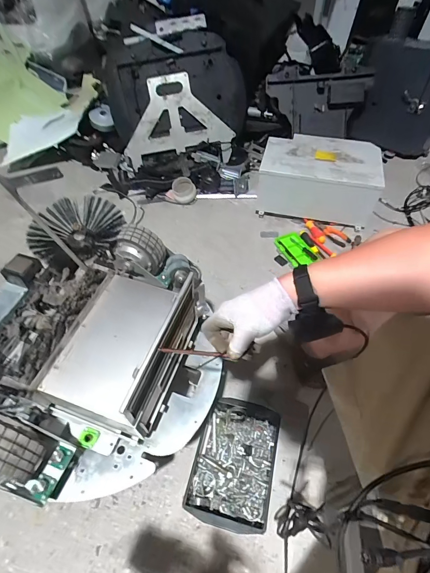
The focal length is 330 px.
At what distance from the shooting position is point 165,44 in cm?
125.9

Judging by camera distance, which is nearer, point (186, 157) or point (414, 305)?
point (414, 305)

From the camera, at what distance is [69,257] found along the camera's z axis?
74.3 cm

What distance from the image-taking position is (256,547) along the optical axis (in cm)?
67.9

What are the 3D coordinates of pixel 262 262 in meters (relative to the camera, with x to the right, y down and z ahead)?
(0.169, -0.086, 1.165)

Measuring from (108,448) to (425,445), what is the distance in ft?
1.668

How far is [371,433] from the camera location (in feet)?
1.501

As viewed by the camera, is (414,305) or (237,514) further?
(237,514)

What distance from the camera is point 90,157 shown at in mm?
1499

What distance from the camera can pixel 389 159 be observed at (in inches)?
61.81

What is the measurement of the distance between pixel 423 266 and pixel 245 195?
1072mm

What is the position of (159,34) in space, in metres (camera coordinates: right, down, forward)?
(-0.214, -0.975, 1.258)

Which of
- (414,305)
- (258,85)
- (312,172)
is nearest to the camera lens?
(414,305)

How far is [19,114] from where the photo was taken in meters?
1.680

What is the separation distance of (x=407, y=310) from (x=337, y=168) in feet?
2.966

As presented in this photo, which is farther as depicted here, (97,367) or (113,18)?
(113,18)

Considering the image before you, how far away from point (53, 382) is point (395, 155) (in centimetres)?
172.0

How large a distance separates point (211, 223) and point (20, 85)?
1.387 meters

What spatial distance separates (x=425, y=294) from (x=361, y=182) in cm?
84.1

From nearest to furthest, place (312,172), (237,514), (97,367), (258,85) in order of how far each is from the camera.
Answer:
1. (97,367)
2. (237,514)
3. (312,172)
4. (258,85)

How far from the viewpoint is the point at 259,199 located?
4.139 feet

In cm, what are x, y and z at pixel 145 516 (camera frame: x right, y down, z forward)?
(-15.3, 50.7, 71.8)

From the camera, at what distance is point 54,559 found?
675 mm
